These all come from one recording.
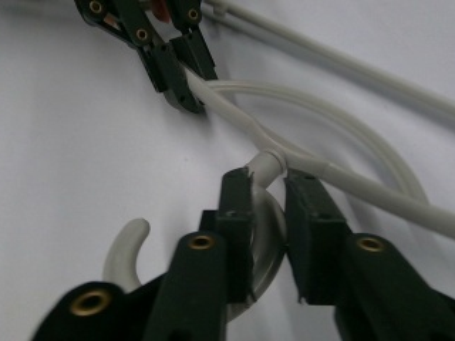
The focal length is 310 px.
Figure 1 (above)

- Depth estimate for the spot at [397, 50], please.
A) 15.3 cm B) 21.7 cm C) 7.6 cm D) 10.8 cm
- B)
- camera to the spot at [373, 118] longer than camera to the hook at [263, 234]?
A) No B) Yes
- B)
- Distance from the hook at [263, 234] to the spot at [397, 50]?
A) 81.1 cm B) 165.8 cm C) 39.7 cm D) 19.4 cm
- D)
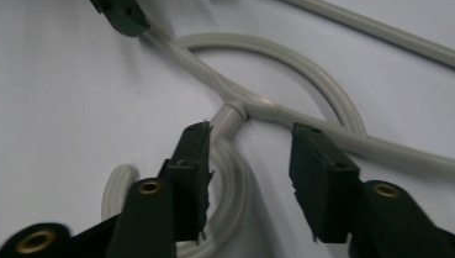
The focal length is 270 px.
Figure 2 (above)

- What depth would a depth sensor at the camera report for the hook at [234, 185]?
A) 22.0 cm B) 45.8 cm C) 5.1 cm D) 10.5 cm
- D)
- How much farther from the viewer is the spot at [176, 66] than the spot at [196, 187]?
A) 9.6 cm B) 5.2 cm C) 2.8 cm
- A)
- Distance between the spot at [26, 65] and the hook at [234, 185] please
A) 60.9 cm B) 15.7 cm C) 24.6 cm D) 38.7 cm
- B)
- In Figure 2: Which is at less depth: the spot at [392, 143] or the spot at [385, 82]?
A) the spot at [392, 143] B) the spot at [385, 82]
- A)
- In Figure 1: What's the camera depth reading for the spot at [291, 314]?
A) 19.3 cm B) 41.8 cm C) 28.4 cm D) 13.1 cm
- D)
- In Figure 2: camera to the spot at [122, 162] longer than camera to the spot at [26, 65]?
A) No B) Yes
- A)
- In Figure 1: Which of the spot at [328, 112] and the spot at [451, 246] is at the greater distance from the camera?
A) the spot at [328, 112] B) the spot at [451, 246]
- A)
